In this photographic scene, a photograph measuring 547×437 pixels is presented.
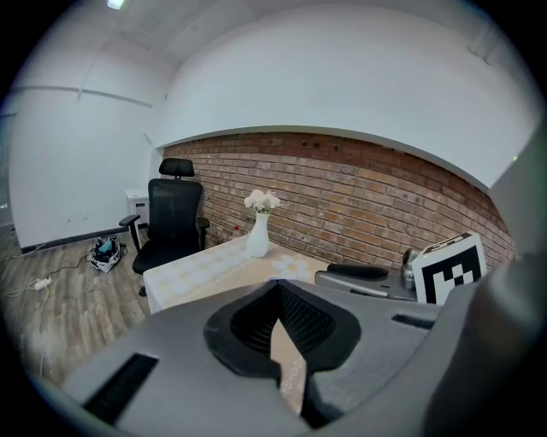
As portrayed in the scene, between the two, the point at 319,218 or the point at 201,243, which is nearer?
the point at 319,218

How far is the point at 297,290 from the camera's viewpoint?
88 millimetres

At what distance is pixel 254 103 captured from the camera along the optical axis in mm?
693

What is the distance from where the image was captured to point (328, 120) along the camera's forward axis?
53.9 cm

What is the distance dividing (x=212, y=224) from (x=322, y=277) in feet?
4.08

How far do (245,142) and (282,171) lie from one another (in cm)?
40.8

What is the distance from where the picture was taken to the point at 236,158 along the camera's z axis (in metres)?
0.98

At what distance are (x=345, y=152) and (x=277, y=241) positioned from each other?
72.1 cm

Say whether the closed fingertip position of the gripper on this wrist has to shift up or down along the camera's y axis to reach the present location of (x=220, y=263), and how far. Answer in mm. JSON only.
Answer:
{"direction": "down", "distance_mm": 129}

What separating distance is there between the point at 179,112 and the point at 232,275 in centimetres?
191.8

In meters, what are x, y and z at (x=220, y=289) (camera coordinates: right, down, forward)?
(-0.165, 0.224, 0.349)

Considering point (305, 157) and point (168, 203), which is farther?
point (168, 203)

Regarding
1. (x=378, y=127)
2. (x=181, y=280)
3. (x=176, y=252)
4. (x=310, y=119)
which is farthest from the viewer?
(x=176, y=252)

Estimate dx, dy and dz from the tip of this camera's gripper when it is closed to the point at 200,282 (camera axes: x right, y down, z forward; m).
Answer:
(-0.242, 0.156, 0.240)

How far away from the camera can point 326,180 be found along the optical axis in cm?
72.0

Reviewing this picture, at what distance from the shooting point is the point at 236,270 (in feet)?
1.48

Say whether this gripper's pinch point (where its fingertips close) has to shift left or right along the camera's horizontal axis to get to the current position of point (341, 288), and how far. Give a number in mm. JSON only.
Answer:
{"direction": "right", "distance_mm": 66}

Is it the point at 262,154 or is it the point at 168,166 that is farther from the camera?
the point at 168,166

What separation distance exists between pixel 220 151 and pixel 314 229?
1039 millimetres

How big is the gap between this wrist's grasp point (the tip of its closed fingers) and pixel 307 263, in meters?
0.54

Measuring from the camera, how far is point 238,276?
42.9 centimetres

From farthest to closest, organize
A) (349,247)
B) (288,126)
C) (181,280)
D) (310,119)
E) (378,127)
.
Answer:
(349,247), (288,126), (310,119), (378,127), (181,280)

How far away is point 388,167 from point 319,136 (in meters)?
0.45

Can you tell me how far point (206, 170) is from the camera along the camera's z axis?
3.785ft

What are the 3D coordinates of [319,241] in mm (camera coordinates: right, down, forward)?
(280, 152, 779)

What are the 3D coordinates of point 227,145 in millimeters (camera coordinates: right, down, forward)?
(-406, -624, 1003)

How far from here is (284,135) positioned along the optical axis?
78.7 centimetres
